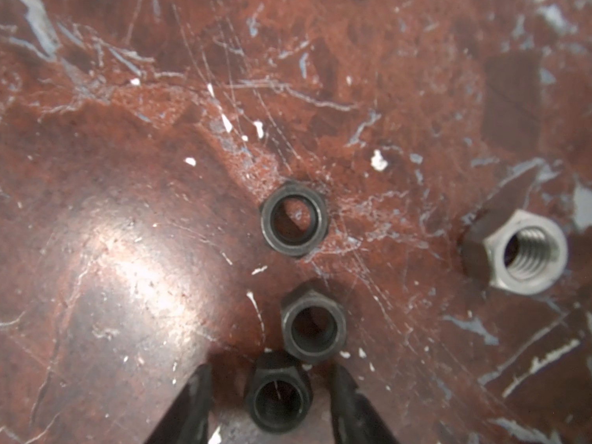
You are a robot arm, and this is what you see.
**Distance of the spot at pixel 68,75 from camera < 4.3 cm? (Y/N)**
N

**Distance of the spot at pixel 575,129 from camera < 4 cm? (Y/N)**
N

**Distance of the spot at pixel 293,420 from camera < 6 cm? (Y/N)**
N

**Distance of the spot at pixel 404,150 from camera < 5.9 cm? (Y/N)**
N

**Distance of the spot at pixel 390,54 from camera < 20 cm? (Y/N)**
Y

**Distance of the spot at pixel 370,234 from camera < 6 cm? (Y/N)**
N

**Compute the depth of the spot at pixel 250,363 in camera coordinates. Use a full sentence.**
The estimated depth of the spot at pixel 250,363 from the camera is 9.6 cm.

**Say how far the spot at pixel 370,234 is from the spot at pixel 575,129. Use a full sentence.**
As the crow flies, the spot at pixel 370,234 to the spot at pixel 575,129 is 7.7 cm.

